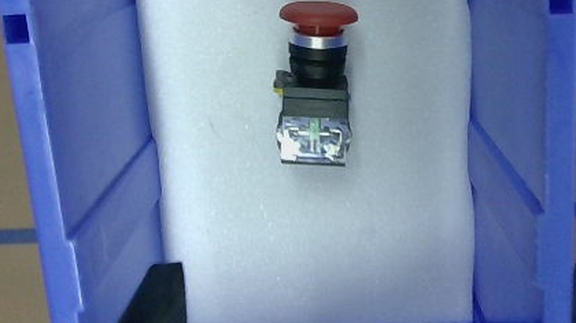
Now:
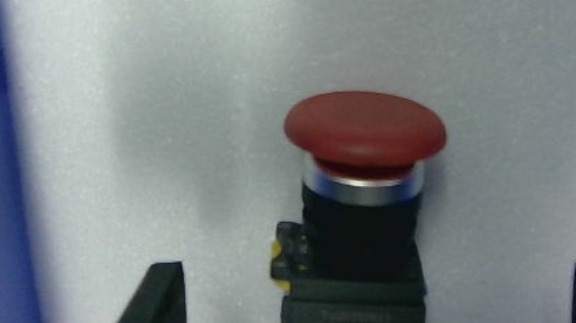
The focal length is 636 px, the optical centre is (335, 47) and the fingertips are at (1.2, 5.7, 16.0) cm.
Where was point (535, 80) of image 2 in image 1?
out of view
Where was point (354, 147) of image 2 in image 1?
[313, 19]
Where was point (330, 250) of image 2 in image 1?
[302, 73]
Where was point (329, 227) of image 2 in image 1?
[303, 61]
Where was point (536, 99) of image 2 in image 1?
[410, 5]
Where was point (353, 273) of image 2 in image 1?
[313, 84]
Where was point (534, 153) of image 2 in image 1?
[409, 35]
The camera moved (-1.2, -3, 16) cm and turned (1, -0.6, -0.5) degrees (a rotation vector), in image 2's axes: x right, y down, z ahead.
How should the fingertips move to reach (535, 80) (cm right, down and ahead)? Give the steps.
In image 1: out of view, so can't triangulate
Estimated depth ~ 17.0 cm
Right of the camera = (x - centre x) * depth / focal length = (535 - 335) * 17.0 / 636 = 5.3 cm
Down from the camera = (y - centre y) * depth / focal length = (80 - 47) * 17.0 / 636 = 0.9 cm
Offset = (right, down, depth) - fingertips = (5.3, 0.9, 17.0) - (1.2, 5.7, 16.0) = (4.1, -4.8, 1.0) cm
Between the fingers? no
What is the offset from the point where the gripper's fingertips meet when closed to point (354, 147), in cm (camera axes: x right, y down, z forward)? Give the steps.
In image 1: (313, 19)
Lens distortion: small
Corrected for the turn = (313, 19) rotated by (-1, 0.6, 0.5) degrees = (320, 30)
Shift in y = 30 - 147 = -117 px
Pixels from centre = 30 - 47 = -17 px
Depth = (focal length * move down - pixels from centre * move ahead) / shift = (636 * (-3) - (-17) * 16) / (-117) = (-1908 - (-272)) / (-117) = -1636 / (-117) = 14.0 cm
Right of the camera = (x - centre x) * depth / focal length = (354 - 335) * 14.0 / 636 = 0.4 cm
Down from the camera = (y - centre y) * depth / focal length = (147 - 47) * 14.0 / 636 = 2.2 cm
Offset = (right, down, depth) - fingertips = (0.4, 2.2, 14.0) - (1.2, 5.7, 16.0) = (-0.8, -3.5, -2.0) cm
Between the fingers? no
